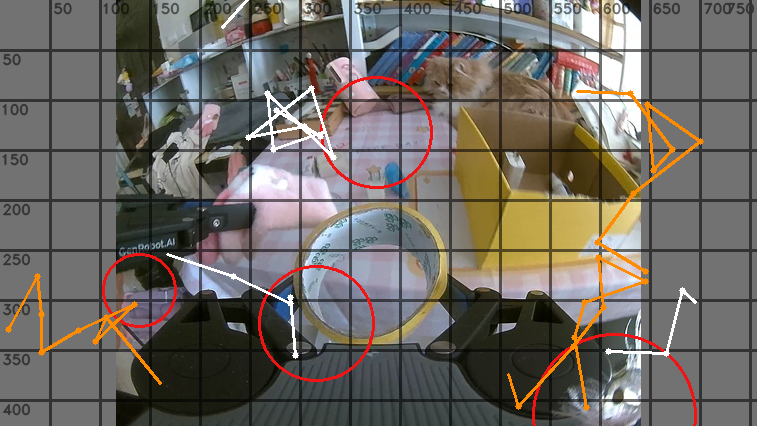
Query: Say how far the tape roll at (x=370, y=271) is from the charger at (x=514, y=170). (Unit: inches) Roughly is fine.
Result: 10
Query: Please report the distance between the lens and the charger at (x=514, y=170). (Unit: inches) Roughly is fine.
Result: 13
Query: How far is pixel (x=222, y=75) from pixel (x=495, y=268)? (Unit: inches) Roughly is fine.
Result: 53
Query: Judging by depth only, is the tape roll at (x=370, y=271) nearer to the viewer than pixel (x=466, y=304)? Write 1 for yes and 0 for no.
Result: 0
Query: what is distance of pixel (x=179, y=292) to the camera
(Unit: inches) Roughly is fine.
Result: 33
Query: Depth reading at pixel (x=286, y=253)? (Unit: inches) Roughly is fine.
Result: 12
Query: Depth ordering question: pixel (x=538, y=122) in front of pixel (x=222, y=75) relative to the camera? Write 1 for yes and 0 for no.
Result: 1
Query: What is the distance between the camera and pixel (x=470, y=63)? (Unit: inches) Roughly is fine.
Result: 20
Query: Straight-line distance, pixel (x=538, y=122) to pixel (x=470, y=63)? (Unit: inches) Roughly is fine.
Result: 12
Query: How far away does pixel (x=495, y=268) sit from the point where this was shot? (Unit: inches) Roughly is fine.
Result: 10
